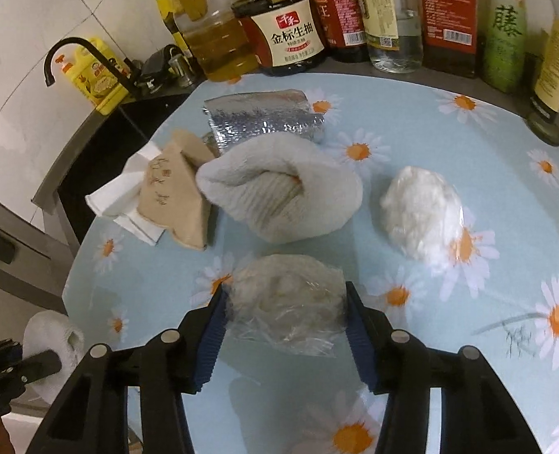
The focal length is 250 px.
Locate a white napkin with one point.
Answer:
[121, 200]

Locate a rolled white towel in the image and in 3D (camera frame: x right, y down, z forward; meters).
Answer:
(281, 188), at (0.001, -0.023, 0.151)

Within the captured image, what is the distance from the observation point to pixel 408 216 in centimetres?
11.8

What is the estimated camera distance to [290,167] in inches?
5.39

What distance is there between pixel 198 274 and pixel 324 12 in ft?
1.00

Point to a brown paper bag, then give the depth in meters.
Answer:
[175,197], 0.170 meters

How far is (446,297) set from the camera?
0.399ft

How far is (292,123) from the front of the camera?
17.3 cm

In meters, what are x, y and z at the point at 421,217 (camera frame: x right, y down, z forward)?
(0.071, -0.005, 0.113)

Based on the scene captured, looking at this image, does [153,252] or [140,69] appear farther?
[140,69]

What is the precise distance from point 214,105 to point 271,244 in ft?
0.36

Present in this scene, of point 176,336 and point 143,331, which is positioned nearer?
point 176,336

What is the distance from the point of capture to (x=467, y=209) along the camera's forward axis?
138 millimetres

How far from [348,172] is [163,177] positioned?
127 mm

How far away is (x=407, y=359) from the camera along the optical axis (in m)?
0.06

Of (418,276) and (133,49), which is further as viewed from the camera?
(133,49)

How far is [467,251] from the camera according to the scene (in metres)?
0.13

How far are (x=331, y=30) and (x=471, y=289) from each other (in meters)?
0.30

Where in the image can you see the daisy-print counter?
[499, 297]

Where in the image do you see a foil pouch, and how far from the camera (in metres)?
(261, 117), 0.172 metres

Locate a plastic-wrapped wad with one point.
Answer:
(286, 297)

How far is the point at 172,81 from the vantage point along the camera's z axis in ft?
1.46

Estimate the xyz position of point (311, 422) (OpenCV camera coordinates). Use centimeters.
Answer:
(1.9, 11.4, 11.5)
